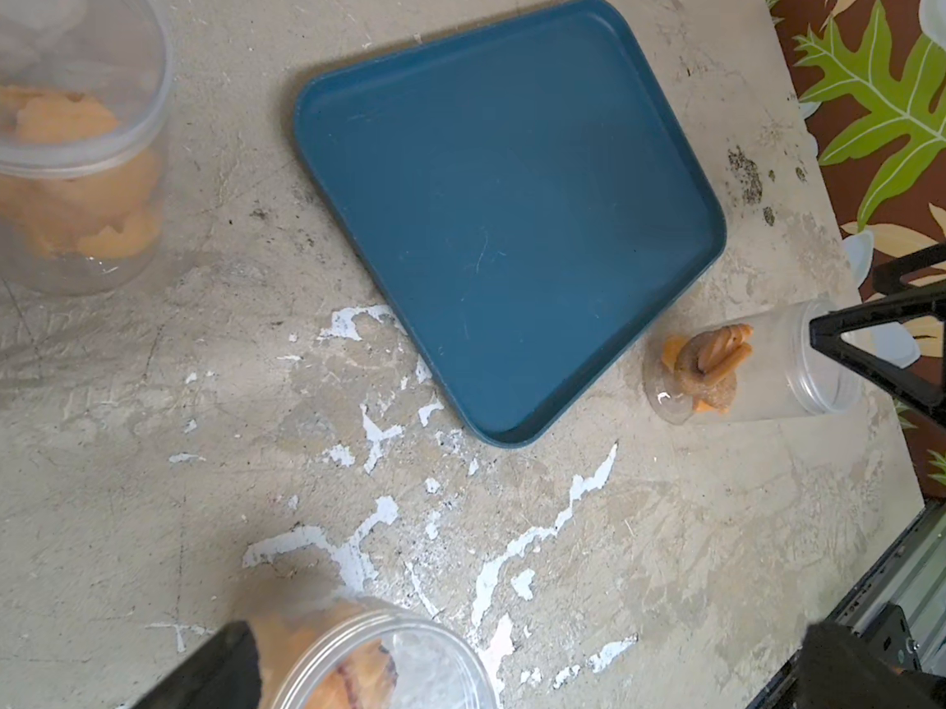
1. For a straight-on approach to the jar located at x=1, y=36, what lateral and vertical repositioning does the gripper need first? Answer in m. Number only. Positive means right and up.
-0.131, 0.090
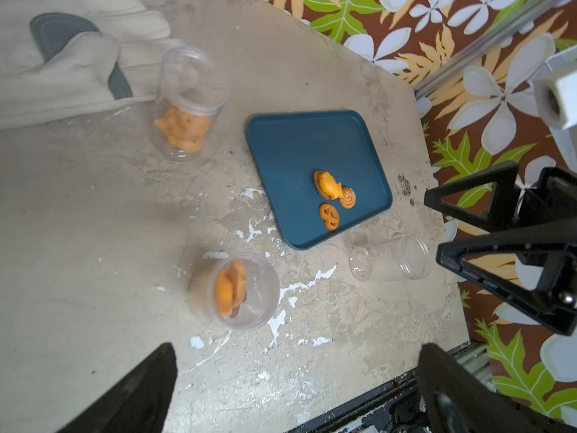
2. For a straight-on approach to the jar located at x=193, y=93, what lateral and vertical repositioning does the gripper need first? Answer in m. Number only. Count right and up as positive.
-0.102, 0.081
